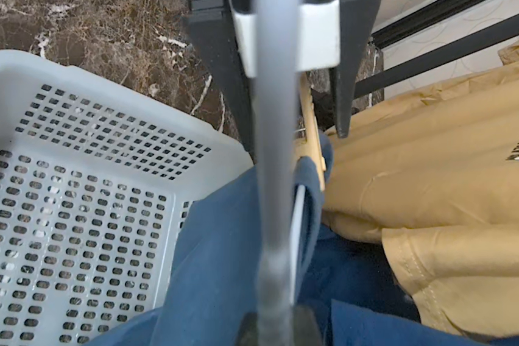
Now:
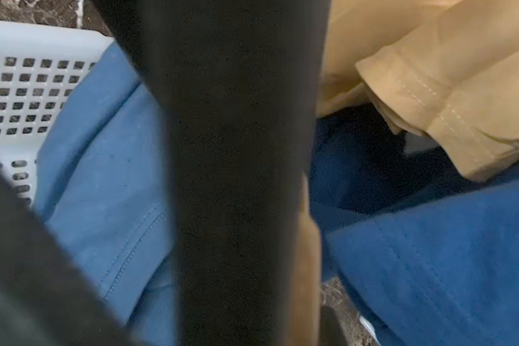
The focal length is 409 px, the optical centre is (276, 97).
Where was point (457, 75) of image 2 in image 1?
[439, 272]
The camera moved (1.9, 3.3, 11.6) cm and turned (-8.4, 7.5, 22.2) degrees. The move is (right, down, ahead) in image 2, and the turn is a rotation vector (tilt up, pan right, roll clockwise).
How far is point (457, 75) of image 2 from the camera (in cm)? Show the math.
Same point in image 1: (439, 272)
Lens distortion: small, but non-square pixels can throw off triangulation
Depth ≈ 16.8 cm
